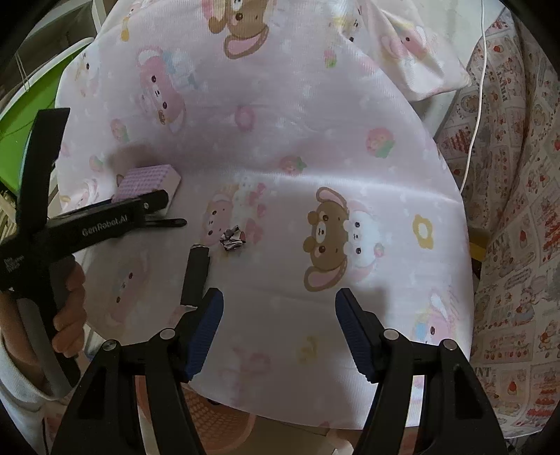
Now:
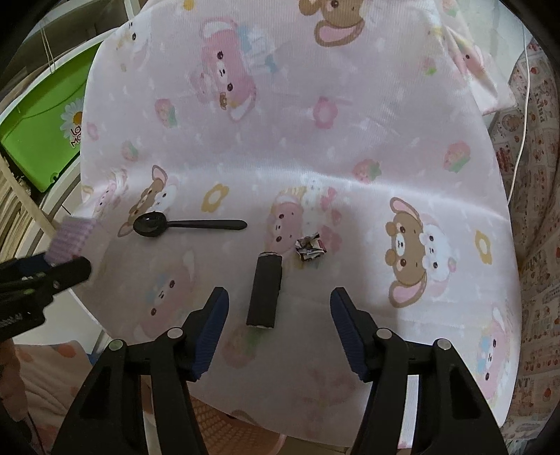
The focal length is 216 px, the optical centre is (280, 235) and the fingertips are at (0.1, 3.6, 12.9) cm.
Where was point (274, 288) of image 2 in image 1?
[202, 274]
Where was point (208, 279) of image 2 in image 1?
[156, 270]
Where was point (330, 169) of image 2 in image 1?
[259, 166]
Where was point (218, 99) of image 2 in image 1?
[158, 116]
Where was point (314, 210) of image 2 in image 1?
[243, 205]
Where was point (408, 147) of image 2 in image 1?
[326, 139]
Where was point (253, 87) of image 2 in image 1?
[183, 104]
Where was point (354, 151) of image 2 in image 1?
[275, 148]
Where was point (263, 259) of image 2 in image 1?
[193, 251]
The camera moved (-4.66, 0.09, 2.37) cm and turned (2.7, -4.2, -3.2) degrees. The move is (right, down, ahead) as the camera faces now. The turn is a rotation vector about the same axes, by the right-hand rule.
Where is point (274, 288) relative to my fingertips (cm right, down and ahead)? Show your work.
In image 1: (202, 274)
Lens distortion: too large to triangulate
Depth by eye: about 13.4 cm
Right of the camera = (x - centre x) * depth / focal length = (274 - 280) * 13.4 / 216 = -0.4 cm
Down from the camera = (y - centre y) * depth / focal length = (288 - 235) * 13.4 / 216 = 3.3 cm
From the fingertips = (right, down, depth) - fingertips = (-0.4, 3.3, 13.4) - (0.1, 3.6, 12.9) = (-0.5, -0.3, 0.5) cm
Between the fingers? maybe
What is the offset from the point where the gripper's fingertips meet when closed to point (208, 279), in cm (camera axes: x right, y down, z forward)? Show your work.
In image 1: (156, 270)
Lens distortion: too large to triangulate
Depth by eye: about 15.1 cm
Right of the camera: about -5.3 cm
Down from the camera: about 3.2 cm
From the fingertips = (right, down, depth) - fingertips = (-5.3, 3.2, 15.1) - (0.1, 3.6, 12.9) = (-5.4, -0.4, 2.2) cm
Between the fingers? no
